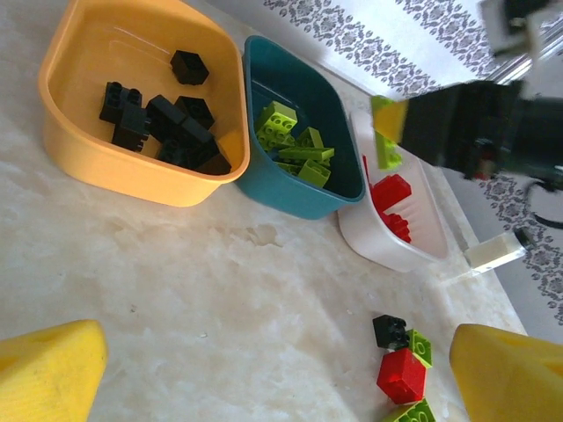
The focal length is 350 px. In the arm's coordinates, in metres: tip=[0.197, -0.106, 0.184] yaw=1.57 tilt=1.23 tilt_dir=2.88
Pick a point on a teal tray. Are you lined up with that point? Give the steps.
Teal tray: at (289, 197)
Going straight down, the gripper lands: below the picture
Error right in the picture: about 0.114 m
Error up in the picture: about 0.212 m
Picture right, in the arm's axes = (cos(yaw), sin(yaw)) = (cos(1.57), sin(1.57)) = (0.001, 1.000)
Picture up, in the arm's axes = (-sin(yaw), cos(yaw)) = (-1.000, 0.001)
Move = error right * picture right + error up * picture up = 0.114 * (0.001, 1.000) + 0.212 * (-1.000, 0.001) = (-0.212, 0.114) m
Target = tip + move = (0.197, -0.106) + (-0.212, 0.114) = (-0.015, 0.008) m
Length of the move = sqrt((-0.212)^2 + 0.114^2) = 0.241 m
Lined up (within 0.02 m)? 0.241 >= 0.02, so no
